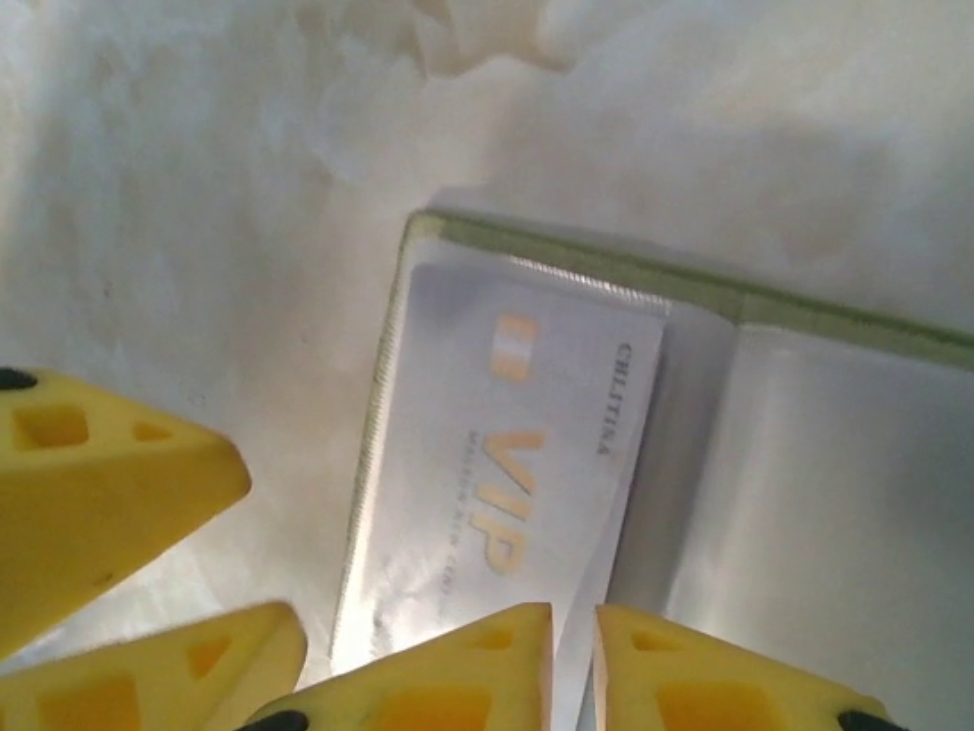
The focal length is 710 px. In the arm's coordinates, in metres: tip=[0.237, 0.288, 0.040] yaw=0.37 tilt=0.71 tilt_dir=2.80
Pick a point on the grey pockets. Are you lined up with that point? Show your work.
Grey pockets: at (928, 528)
Spot straight below the gripper: (658, 589)
Offset right in the image ≈ 0.039 m
Offset up in the image ≈ 0.014 m
Image right, in the arm's axes = (cos(yaw), sin(yaw)) = (cos(0.37), sin(0.37)) = (0.932, 0.362)
Image up, in the arm's axes = (-sin(yaw), cos(yaw)) = (-0.362, 0.932)
Move = offset right × image right + offset up × image up = 0.039 × (0.932, 0.362) + 0.014 × (-0.362, 0.932) = (0.031, 0.027) m
Goal = tip + move = (0.237, 0.288) + (0.031, 0.027) = (0.268, 0.315) m
Distance to move = √(0.031² + 0.027²) = 0.041 m
Lined up (within 0.02 m)? 0.041 ≥ 0.02, so no
